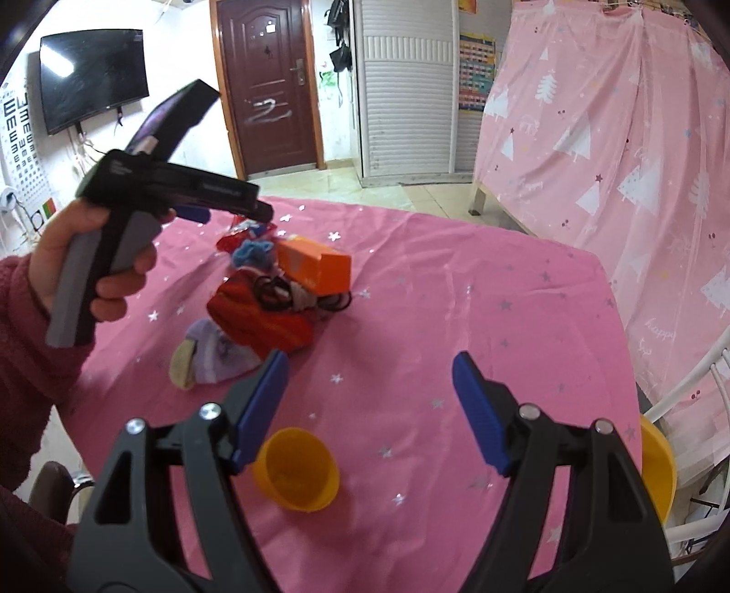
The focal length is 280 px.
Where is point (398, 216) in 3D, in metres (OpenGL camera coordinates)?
(0.032, 0.081, -0.310)

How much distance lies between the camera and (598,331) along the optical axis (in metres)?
0.18

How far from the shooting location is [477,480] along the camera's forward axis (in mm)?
116

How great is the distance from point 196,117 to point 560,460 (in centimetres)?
27.2

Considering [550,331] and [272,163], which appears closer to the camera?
[550,331]

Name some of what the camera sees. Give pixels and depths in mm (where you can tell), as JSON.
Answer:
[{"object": "yellow cup", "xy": [297, 475], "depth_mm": 120}, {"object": "eye chart", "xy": [18, 137]}, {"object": "orange box", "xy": [320, 269], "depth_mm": 171}, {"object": "wall screen", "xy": [91, 82]}]

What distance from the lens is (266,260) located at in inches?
9.46

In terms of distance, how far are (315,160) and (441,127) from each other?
49.67 inches

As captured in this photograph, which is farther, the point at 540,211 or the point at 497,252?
the point at 540,211

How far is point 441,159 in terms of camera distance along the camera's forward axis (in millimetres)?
2074

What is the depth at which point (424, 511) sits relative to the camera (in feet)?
0.35

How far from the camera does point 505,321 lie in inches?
7.72

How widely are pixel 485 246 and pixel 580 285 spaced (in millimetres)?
107

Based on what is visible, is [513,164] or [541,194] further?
[513,164]

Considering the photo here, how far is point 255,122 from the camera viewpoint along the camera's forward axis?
2.15 metres

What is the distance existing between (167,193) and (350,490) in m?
0.21

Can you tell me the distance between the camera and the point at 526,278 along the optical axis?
0.748ft

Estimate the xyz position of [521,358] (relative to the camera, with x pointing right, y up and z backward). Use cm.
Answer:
(10.5, -4.9, -17.1)
